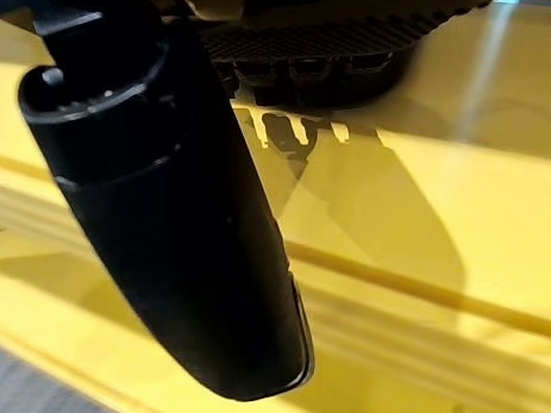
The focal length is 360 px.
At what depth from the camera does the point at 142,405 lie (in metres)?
0.47

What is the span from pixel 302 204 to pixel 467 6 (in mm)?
85

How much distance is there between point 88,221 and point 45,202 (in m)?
0.12

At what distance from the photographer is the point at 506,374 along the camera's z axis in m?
0.10

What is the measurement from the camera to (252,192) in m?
0.07

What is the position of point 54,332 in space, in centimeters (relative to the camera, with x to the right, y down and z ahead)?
(-33.1, 18.7, 54.7)

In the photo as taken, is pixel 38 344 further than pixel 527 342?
Yes

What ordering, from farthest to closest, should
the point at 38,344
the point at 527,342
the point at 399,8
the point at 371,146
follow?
the point at 38,344 → the point at 371,146 → the point at 527,342 → the point at 399,8

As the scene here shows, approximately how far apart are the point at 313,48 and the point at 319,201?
0.215ft

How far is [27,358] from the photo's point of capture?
519 millimetres

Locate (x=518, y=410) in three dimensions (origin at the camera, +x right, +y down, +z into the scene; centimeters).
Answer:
(7.1, 5.9, 10.8)

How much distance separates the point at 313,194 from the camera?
0.450ft

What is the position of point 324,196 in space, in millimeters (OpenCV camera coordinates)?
(19, -4, 137)

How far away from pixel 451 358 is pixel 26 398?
790mm

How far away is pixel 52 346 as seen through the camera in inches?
20.86

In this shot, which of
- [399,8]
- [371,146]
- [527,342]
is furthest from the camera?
[371,146]

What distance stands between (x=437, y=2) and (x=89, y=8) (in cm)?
5.6

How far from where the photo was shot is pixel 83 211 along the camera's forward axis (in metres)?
0.06

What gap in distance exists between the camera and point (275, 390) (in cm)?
8.8

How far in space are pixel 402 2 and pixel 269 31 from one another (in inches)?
0.98

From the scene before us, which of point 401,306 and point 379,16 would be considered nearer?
point 379,16

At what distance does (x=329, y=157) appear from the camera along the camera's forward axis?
14.9 cm
